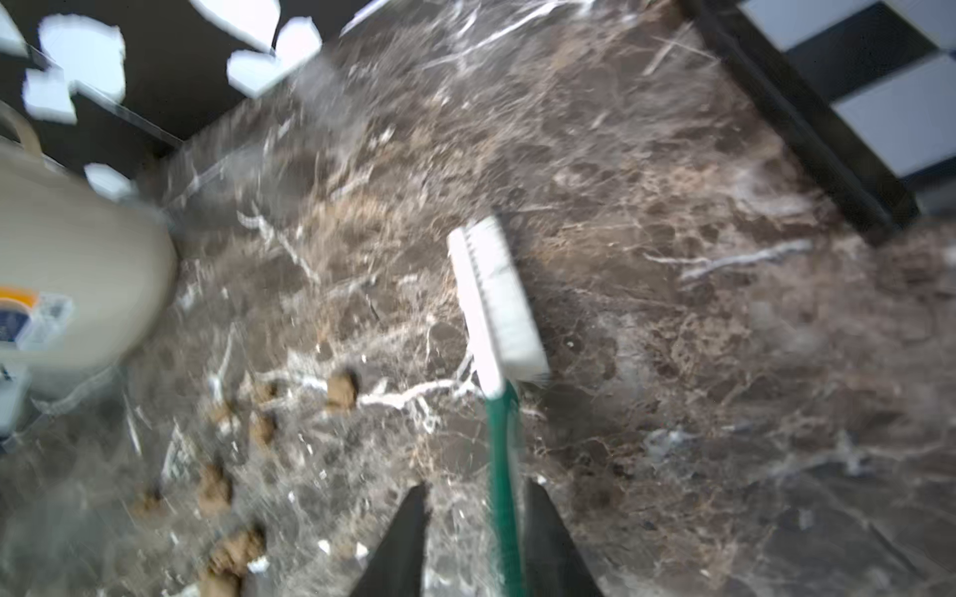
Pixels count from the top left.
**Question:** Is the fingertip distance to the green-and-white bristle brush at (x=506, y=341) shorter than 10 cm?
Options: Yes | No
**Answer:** Yes

